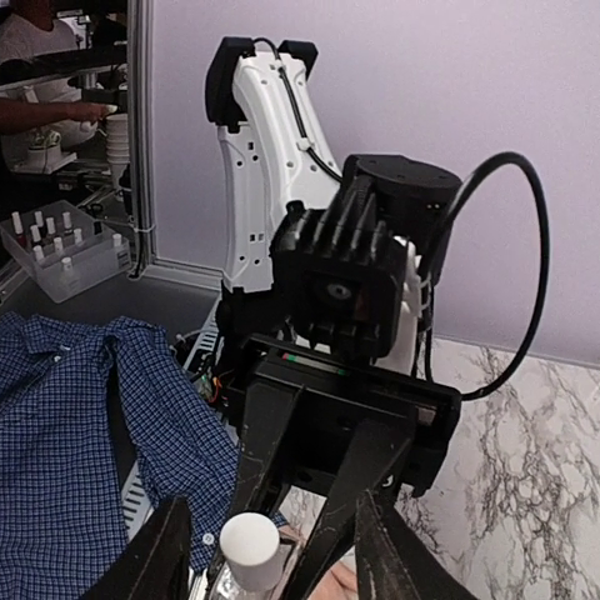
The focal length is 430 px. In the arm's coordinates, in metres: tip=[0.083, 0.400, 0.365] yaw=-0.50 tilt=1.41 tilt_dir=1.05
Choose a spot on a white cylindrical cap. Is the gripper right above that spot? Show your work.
White cylindrical cap: at (249, 534)
Going straight down, the gripper lands at: (267, 533)
Offset right in the image ≈ -0.004 m
Offset up in the image ≈ 0.000 m
Image right, in the arm's axes = (cos(yaw), sin(yaw)) = (cos(-0.50), sin(-0.50)) = (0.878, -0.479)
Image up, in the arm's axes = (-sin(yaw), cos(yaw)) = (0.479, 0.878)
Move = offset right × image right + offset up × image up = -0.004 × (0.878, -0.479) + 0.000 × (0.479, 0.878) = (-0.004, 0.002) m
Goal = tip + move = (0.083, 0.400) + (-0.004, 0.002) = (0.079, 0.402) m
Length of the move = √((-0.004)² + 0.002²) = 0.004 m
Lined up (within 0.02 m)? 0.004 < 0.02, so yes
